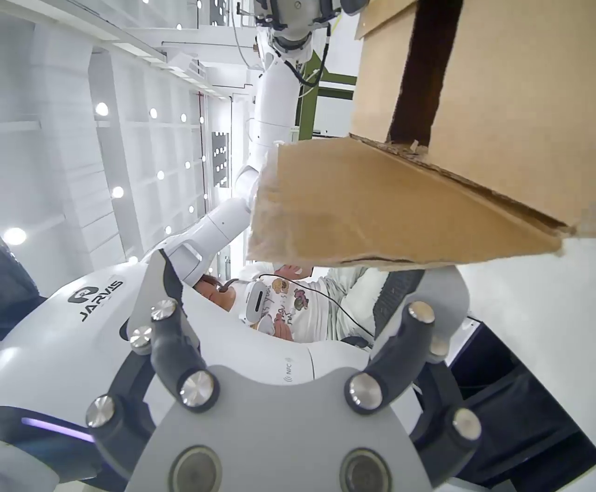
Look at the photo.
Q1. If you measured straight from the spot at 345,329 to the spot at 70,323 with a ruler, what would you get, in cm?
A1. ~71.4 cm

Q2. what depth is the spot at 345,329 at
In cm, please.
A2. ~75.7 cm

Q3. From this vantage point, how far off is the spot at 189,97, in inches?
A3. ~259.1 in

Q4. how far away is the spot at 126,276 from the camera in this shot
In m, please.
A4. ~0.321 m

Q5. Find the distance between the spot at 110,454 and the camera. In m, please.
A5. ~0.049 m

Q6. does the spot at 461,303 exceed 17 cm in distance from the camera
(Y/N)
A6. N

